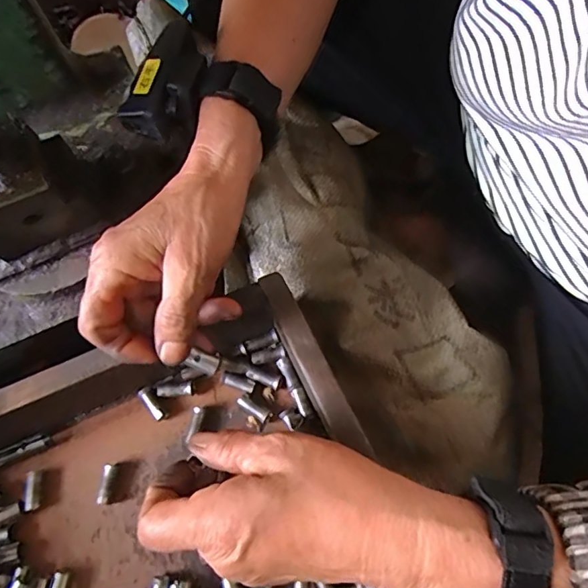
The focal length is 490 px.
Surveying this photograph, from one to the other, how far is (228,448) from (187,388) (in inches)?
4.28

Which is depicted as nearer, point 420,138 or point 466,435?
point 466,435

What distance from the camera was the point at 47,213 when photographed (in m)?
0.320

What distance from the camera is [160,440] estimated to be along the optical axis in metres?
0.346

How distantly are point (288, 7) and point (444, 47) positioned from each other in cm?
30.3

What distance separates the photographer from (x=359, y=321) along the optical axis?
1.220 feet

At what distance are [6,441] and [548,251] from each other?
393 millimetres

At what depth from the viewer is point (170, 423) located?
0.349 meters

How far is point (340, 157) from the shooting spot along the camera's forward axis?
44.9 cm

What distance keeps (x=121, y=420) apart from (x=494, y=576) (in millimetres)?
256

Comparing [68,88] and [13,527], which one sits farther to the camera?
[68,88]

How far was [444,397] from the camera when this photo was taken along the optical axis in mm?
345

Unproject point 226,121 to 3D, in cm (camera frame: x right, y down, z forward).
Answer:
(-3.9, -10.0, 28.6)

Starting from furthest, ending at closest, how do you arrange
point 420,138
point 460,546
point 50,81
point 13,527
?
point 420,138 → point 50,81 → point 13,527 → point 460,546

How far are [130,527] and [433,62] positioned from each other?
541mm

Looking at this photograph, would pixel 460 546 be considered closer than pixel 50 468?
Yes

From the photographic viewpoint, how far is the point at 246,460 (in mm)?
242

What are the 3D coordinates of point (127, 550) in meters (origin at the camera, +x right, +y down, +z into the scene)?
(-0.106, 0.163, 0.318)

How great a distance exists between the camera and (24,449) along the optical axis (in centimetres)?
34.0

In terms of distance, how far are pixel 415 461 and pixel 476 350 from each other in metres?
0.092

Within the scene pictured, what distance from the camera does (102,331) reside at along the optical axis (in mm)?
272

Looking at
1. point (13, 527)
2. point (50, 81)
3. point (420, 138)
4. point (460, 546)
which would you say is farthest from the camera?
point (420, 138)

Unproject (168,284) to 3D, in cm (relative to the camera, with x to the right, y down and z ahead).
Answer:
(-6.7, -0.5, 26.5)
